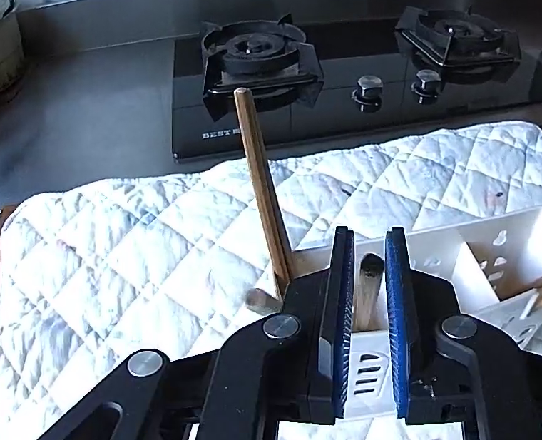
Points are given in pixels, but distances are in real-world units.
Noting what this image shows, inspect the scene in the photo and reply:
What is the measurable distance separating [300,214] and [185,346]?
0.191m

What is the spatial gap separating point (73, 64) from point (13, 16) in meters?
0.173

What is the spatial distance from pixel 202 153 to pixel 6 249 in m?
0.296

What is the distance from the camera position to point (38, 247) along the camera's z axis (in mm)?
458

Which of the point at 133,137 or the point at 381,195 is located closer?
the point at 381,195

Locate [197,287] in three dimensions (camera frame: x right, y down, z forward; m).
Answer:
(-0.071, 0.066, 0.415)

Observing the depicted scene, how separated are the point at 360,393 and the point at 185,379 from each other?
0.229 m

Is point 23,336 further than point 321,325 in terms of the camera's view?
Yes

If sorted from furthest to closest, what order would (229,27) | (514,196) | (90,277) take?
1. (229,27)
2. (514,196)
3. (90,277)

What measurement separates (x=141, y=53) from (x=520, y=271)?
0.813m

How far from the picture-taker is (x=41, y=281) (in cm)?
42.0

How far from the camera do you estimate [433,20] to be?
0.802 meters

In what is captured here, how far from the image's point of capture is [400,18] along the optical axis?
93.6 centimetres

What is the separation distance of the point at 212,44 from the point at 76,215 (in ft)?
1.373

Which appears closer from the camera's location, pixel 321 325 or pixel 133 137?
pixel 321 325

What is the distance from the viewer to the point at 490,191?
47.6cm

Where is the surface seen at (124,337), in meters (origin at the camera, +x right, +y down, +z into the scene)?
(-0.136, 0.110, 0.378)

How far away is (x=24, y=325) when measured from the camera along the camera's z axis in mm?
377

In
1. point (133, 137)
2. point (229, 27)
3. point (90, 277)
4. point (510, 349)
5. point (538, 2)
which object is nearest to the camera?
point (510, 349)

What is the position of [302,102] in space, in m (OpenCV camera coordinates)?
(0.048, -0.186, 0.682)

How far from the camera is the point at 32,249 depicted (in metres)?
0.454

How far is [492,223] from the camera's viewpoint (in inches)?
10.47

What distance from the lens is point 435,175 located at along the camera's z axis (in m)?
0.502
